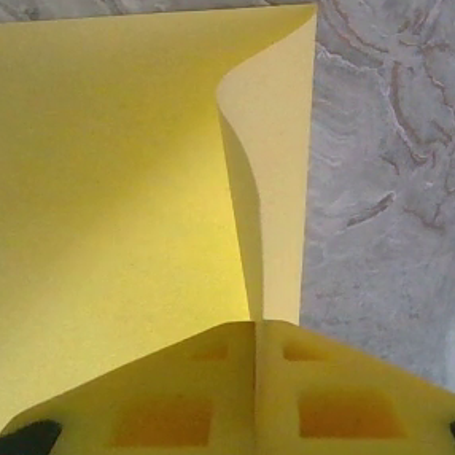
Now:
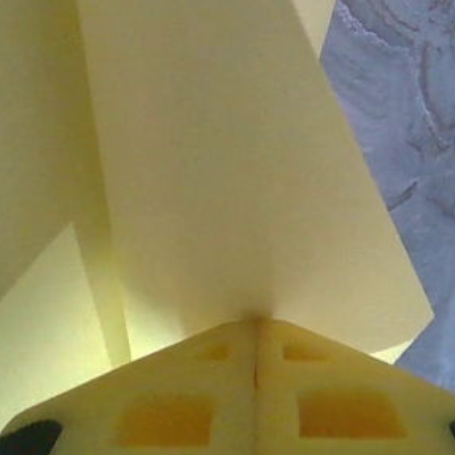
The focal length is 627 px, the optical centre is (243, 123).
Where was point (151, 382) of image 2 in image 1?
on the gripper
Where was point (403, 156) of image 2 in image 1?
[375, 170]
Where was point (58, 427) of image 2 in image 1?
on the gripper
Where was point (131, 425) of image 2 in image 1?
on the gripper
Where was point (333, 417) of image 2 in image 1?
on the gripper
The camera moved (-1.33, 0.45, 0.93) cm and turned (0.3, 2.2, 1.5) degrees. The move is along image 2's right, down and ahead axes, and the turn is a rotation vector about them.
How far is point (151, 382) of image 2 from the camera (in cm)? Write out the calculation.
In image 1: it moves with the camera, so can't triangulate
Depth by eye ≈ 7.2 cm
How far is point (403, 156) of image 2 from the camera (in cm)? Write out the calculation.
In image 1: (375, 170)
Lens distortion: small
With the camera's turn undone = (375, 170) rotated by (-0.3, -2.2, -1.5) degrees = (351, 170)
Disparity in x = 351 - 403 = -52 px
Pixels from centre = 351 - 243 = 108 px
Depth = (focal length * move right - pixels from centre * move ahead) / disparity = (627 * (-1.33) - 108 * 0.93) / (-52) = (-833.91 - 100.44) / (-52) = -934.35 / (-52) = 18.0 cm
